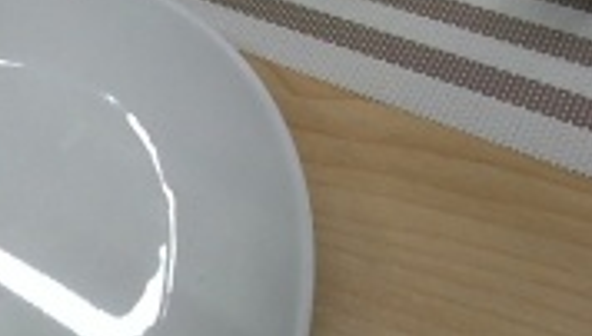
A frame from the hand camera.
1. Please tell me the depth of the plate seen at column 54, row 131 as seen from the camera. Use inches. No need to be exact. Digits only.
7
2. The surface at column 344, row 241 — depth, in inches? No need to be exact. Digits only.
7
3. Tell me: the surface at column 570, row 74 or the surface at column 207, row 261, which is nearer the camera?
surface at column 207, row 261
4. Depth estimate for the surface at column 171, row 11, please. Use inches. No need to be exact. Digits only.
7
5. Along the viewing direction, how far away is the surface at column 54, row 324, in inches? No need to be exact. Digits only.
6
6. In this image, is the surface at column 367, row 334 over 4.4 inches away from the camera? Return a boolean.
true
